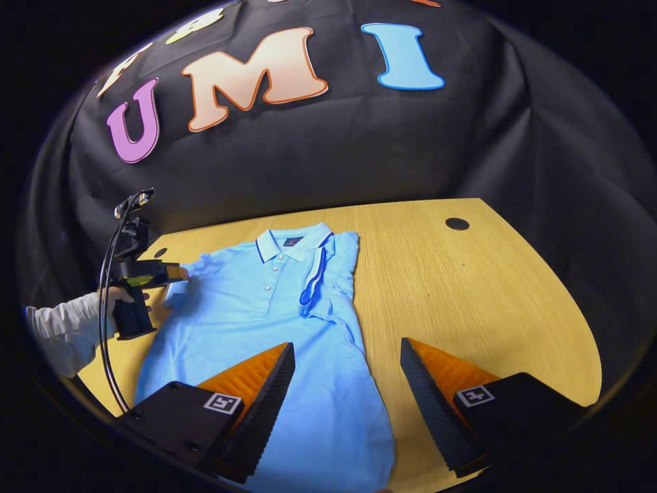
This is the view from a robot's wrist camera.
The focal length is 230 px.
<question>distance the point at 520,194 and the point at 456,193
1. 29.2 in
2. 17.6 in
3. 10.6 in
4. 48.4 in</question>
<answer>3. 10.6 in</answer>
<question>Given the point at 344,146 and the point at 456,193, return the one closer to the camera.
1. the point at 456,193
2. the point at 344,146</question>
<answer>2. the point at 344,146</answer>
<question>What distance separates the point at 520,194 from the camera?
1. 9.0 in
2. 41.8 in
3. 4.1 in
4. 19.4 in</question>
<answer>4. 19.4 in</answer>
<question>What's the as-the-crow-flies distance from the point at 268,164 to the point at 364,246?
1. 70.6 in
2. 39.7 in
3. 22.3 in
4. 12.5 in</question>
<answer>4. 12.5 in</answer>
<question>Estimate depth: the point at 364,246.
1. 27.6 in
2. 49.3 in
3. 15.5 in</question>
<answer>3. 15.5 in</answer>
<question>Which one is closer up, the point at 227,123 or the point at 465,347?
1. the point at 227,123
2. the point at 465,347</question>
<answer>2. the point at 465,347</answer>
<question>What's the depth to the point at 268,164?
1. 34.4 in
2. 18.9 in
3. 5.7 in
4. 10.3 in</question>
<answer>2. 18.9 in</answer>
